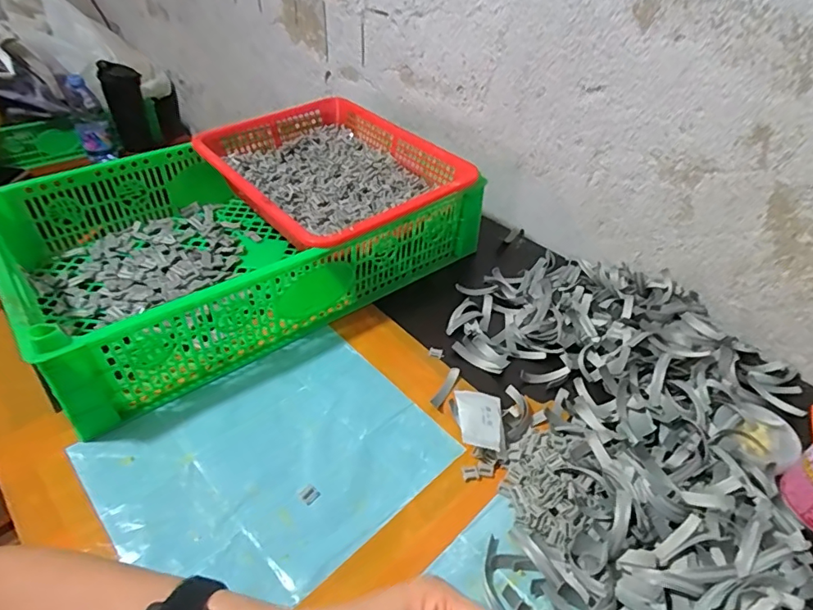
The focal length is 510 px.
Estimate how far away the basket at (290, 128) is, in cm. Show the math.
Edge pixels: (192, 140), (479, 176)
Physical size ≈ 35.7 cm
Size in pixels = √((479 - 192)² + (176 - 140)²) = 289 px
Depth = focal length × physical size / size in pixels = 510 × 35.7 / 289 = 63.0 cm
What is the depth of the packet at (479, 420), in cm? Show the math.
Edge pixels: (478, 391), (478, 447)
Physical size ≈ 4.8 cm
Size in pixels = 447 - 391 = 56 px
Depth = focal length × physical size / size in pixels = 510 × 4.8 / 56 = 43.7 cm
